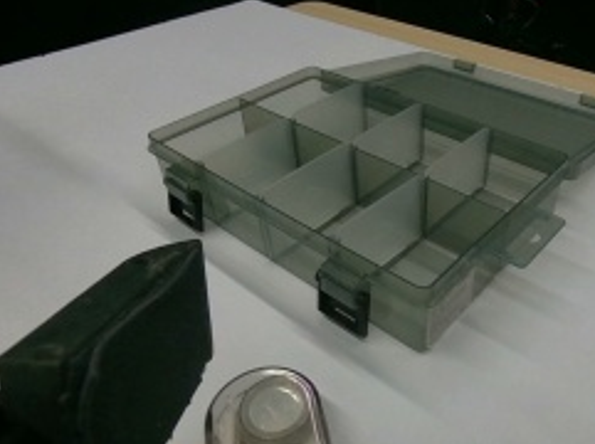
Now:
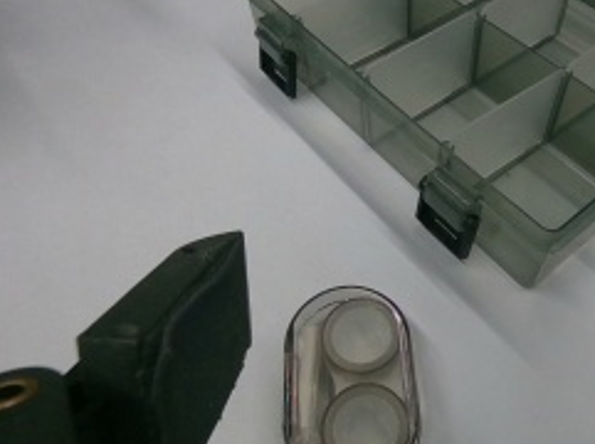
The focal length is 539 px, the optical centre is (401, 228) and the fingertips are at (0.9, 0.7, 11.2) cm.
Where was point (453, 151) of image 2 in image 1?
[339, 243]
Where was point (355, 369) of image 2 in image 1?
[272, 437]
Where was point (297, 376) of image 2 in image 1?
out of view
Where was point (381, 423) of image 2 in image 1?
out of view
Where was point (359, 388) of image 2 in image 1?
out of view
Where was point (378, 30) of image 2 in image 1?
[273, 170]
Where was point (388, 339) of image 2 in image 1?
[300, 407]
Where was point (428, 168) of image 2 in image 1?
[321, 263]
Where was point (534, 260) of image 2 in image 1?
[419, 322]
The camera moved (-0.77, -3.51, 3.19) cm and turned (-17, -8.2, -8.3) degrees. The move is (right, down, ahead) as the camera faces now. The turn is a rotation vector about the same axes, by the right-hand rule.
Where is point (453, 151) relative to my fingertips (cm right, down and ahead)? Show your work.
Match in image 1: (339, 243)
Lens distortion: small
With the camera's turn undone = (339, 243) rotated by (17, 8.2, 8.3) degrees = (426, 76)
Disparity in y = 76 - 151 = -75 px
Pixels from centre = 76 - 228 = -152 px
Depth = (focal length · move down - pixels from centre · move ahead) / disparity = (539 · (-3.51) - (-152) · 3.19) / (-75) = (-1891.89 - (-484.88)) / (-75) = -1407.01 / (-75) = 18.8 cm
Right of the camera = (x - centre x) · depth / focal length = (453 - 401) · 18.8 / 539 = 1.8 cm
Down from the camera = (y - centre y) · depth / focal length = (151 - 228) · 18.8 / 539 = -2.7 cm
From the fingertips = (right, down, depth) - fingertips = (1.8, -2.7, 18.8) - (0.9, 0.7, 11.2) = (0.9, -3.4, 7.6) cm
Is that point where the fingertips would close? no
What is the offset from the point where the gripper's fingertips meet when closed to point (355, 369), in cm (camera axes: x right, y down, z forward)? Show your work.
Match in image 1: (272, 437)
Lens distortion: small
With the camera's turn undone = (272, 437) rotated by (17, 8.2, 8.3) degrees = (342, 252)
Disparity in y = 252 - 369 = -117 px
Pixels from centre = 252 - 228 = 24 px
Depth = (focal length · move down - pixels from centre · move ahead) / disparity = (539 · (-3.51) - 24 · 3.19) / (-117) = (-1891.89 - 76.56) / (-117) = -1968.45 / (-117) = 16.8 cm
Right of the camera = (x - centre x) · depth / focal length = (355 - 401) · 16.8 / 539 = -1.4 cm
Down from the camera = (y - centre y) · depth / focal length = (369 - 228) · 16.8 / 539 = 4.4 cm
From the fingertips = (right, down, depth) - fingertips = (-1.4, 4.4, 16.8) - (0.9, 0.7, 11.2) = (-2.3, 3.7, 5.6) cm
Is that point where the fingertips would close? no
